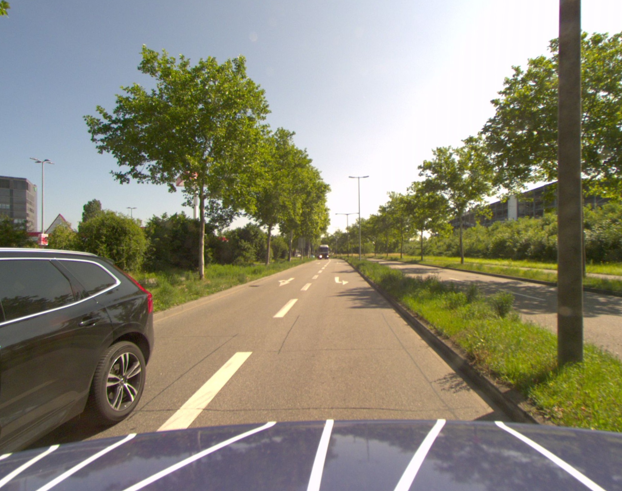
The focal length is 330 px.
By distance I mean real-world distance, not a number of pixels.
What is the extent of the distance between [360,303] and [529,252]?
3448 centimetres

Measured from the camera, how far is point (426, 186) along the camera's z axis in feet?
97.8

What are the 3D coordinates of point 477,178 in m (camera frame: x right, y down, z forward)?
(14.82, -5.87, 28.36)

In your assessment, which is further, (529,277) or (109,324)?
(529,277)

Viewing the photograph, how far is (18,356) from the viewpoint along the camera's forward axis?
7.71ft

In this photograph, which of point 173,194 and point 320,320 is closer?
point 320,320

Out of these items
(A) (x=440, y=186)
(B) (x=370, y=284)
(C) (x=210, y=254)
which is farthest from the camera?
(C) (x=210, y=254)

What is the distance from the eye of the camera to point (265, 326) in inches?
301

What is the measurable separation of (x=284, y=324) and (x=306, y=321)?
608mm

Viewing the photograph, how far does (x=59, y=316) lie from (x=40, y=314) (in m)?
0.27

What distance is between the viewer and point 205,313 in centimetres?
985

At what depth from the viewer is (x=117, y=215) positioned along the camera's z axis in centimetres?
1983

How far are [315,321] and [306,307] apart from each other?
2.01 meters

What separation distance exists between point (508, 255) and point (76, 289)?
156 feet

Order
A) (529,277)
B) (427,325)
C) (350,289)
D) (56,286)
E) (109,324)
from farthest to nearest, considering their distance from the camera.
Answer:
(529,277), (350,289), (427,325), (109,324), (56,286)

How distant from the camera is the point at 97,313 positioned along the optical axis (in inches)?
128

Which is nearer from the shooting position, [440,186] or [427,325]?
[427,325]

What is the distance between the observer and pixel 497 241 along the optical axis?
147 feet

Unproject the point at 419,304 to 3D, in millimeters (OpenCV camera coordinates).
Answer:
(2717, 1471, 7923)

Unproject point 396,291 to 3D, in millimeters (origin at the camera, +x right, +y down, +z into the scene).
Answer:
(2823, 1496, 10472)

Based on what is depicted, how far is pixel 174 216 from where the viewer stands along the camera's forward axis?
2978cm

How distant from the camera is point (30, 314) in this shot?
9.65 feet

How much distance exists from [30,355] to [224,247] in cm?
3630
